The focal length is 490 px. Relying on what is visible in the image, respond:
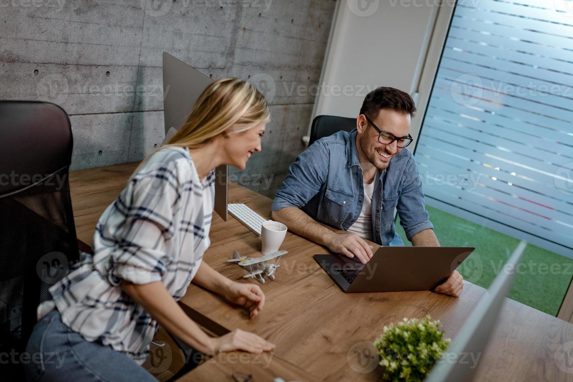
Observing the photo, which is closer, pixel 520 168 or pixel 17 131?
pixel 17 131

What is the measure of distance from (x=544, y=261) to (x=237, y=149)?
268 cm

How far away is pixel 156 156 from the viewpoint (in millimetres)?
1201

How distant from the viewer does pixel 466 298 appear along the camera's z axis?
5.36 feet

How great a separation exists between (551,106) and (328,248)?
2.10m

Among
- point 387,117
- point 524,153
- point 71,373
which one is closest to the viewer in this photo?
point 71,373

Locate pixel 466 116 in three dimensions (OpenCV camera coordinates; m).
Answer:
(1.22, -0.51, 3.36)

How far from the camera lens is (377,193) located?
2.18 meters

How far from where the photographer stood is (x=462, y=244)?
137 inches

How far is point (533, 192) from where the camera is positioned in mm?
3180

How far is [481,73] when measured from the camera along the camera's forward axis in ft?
10.8

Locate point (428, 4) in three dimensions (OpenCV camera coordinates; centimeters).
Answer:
(93, -123, 324)

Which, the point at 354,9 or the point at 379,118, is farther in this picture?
the point at 354,9

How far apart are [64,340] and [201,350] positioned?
1.00ft

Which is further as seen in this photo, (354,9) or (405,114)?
(354,9)

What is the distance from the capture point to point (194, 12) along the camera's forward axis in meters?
2.47

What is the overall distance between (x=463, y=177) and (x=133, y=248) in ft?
9.23

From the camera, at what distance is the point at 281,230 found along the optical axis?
163cm

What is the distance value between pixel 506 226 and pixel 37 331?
118 inches

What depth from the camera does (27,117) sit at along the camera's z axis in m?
1.21

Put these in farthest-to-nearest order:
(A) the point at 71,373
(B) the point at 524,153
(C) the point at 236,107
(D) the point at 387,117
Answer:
(B) the point at 524,153 → (D) the point at 387,117 → (C) the point at 236,107 → (A) the point at 71,373

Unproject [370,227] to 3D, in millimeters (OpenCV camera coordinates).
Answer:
(383, 166, 2250)

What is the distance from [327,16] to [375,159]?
1.79 metres
